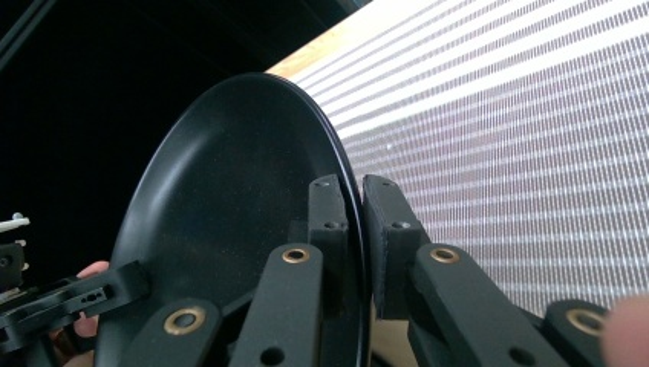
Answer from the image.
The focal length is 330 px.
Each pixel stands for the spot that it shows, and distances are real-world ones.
A straight line from pixel (x=588, y=280) to pixel (x=524, y=144) would be 85mm long.
Between pixel (x=493, y=61) and pixel (x=40, y=179), the one that comes first in depth is pixel (x=493, y=61).
From where the picture was taken, pixel (x=259, y=266) is about 167mm away.
From the camera's viewpoint, the closer of pixel (x=507, y=100) and pixel (x=239, y=52) is pixel (x=507, y=100).
